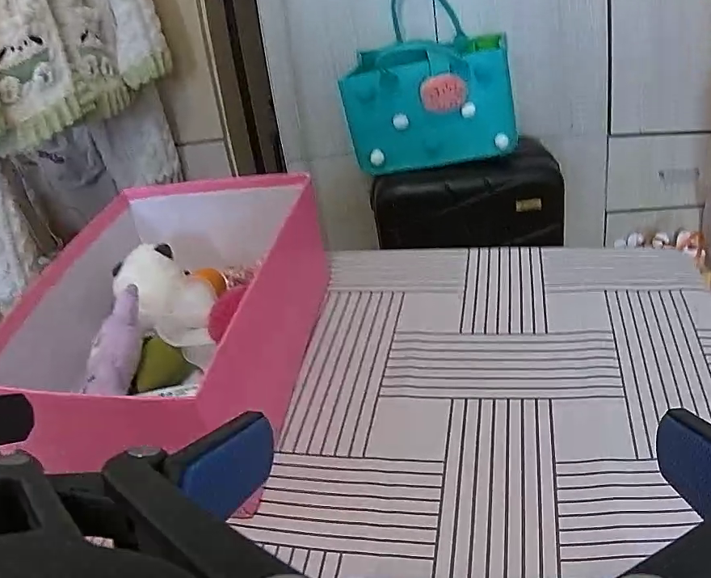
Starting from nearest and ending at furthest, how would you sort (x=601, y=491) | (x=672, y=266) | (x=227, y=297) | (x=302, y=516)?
(x=601, y=491) < (x=302, y=516) < (x=227, y=297) < (x=672, y=266)

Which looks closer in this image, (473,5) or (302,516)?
(302,516)

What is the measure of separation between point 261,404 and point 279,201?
0.22 m

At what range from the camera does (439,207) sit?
41.89 inches

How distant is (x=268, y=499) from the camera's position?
37.4cm

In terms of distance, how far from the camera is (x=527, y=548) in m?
0.31

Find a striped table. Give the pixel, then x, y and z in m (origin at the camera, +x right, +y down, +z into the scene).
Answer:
(512, 368), at (0.117, 0.060, 0.441)

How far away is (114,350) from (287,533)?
193 millimetres

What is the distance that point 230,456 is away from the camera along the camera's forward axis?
11.4 cm

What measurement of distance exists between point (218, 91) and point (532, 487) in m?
1.23

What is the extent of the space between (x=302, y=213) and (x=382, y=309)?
0.11m

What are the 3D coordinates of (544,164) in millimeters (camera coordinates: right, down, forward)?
(340, -229, 1047)

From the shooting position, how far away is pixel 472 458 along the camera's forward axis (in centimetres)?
37.6

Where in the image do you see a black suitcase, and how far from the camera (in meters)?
(472, 198), 1.048 meters

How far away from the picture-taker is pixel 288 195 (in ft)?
1.78

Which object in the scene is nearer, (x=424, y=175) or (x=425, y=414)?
(x=425, y=414)

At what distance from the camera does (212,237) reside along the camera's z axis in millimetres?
582

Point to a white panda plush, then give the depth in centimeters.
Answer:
(153, 279), 50.8 centimeters

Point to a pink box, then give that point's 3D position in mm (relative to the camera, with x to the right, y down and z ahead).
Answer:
(262, 343), at (-62, 36, 394)

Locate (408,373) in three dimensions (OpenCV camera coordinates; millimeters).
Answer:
(40, 64, 455)

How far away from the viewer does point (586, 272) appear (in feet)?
1.73

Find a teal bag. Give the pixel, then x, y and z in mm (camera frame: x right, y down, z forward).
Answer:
(431, 109), at (125, -308, 1000)
